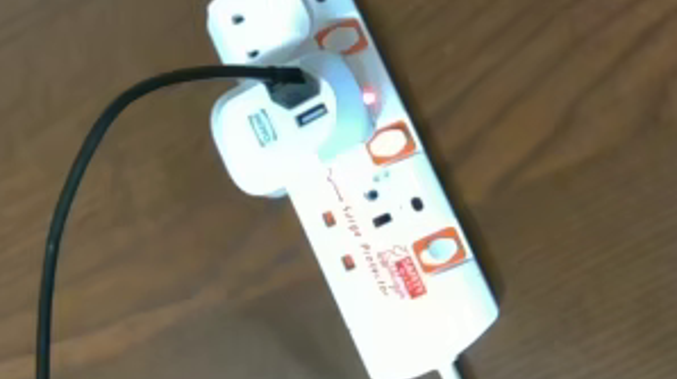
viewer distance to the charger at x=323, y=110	12.7 inches
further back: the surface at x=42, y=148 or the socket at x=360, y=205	the surface at x=42, y=148
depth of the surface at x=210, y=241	15.2 inches
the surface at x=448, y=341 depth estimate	13.3 inches
